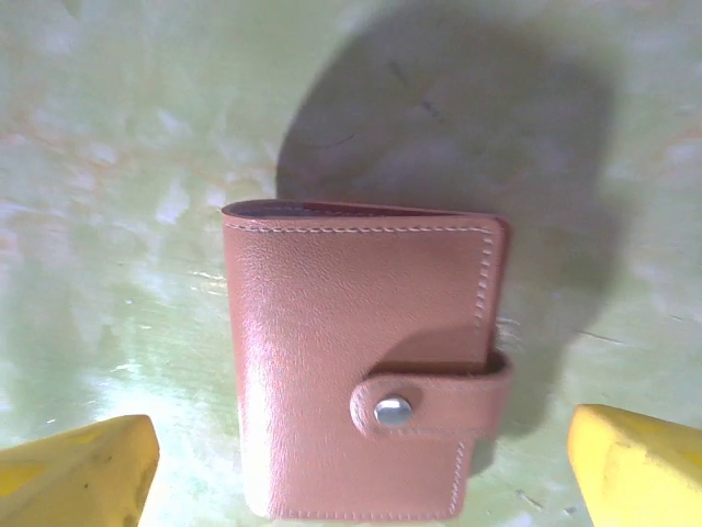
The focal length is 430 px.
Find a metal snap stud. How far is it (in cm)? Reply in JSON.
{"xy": [392, 411], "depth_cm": 11.6}
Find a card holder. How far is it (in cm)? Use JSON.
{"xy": [362, 362], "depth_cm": 11.5}
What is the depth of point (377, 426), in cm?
11.9
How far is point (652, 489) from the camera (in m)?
0.07
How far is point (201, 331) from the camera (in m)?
0.14
